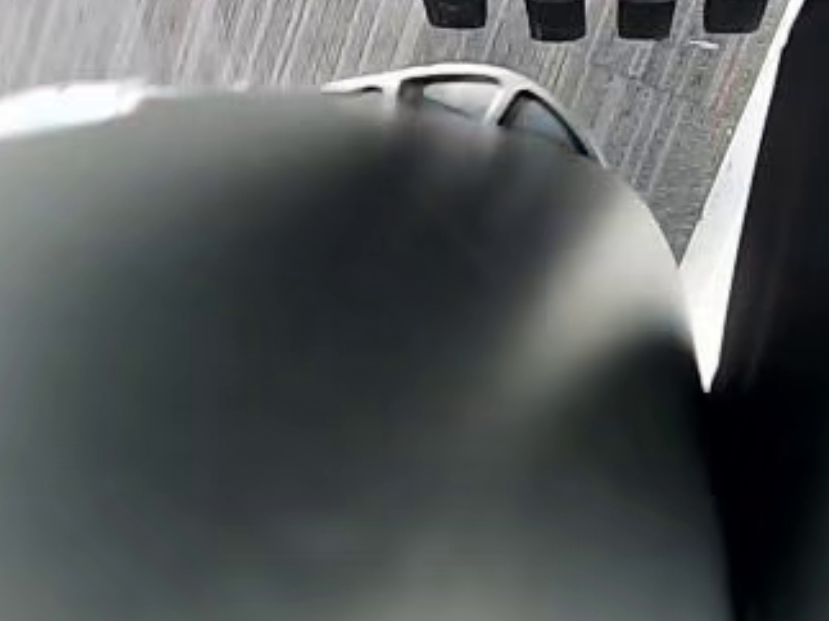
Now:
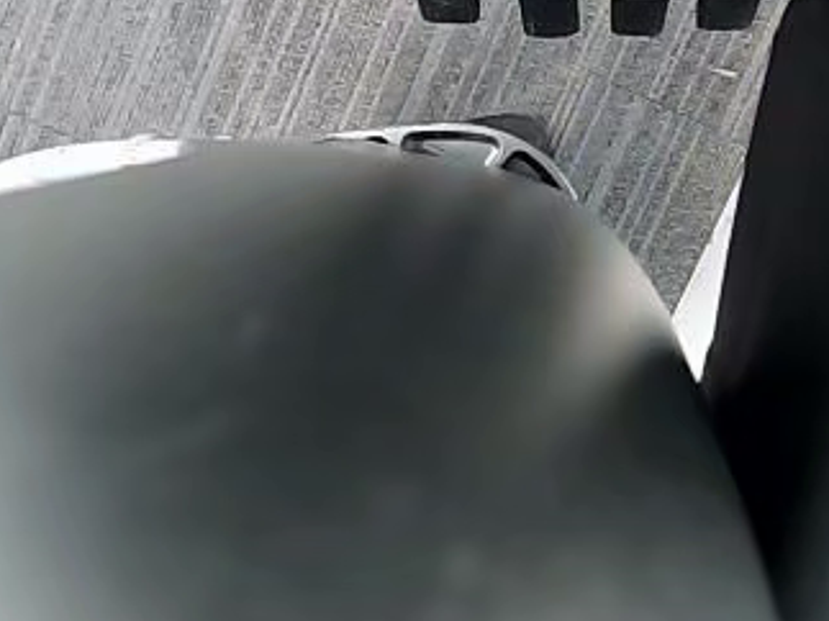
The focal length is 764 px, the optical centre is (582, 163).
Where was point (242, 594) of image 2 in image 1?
out of view
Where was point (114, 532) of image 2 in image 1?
out of view
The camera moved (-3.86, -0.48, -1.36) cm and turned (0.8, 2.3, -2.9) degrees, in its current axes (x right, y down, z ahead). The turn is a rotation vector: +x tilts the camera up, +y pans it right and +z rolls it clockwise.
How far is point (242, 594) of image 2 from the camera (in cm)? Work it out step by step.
Same point in image 1: out of view, so can't triangulate
Depth by eye ≈ 5.1 cm
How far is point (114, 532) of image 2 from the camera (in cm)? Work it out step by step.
Same point in image 1: out of view, so can't triangulate
Depth by eye ≈ 5.2 cm
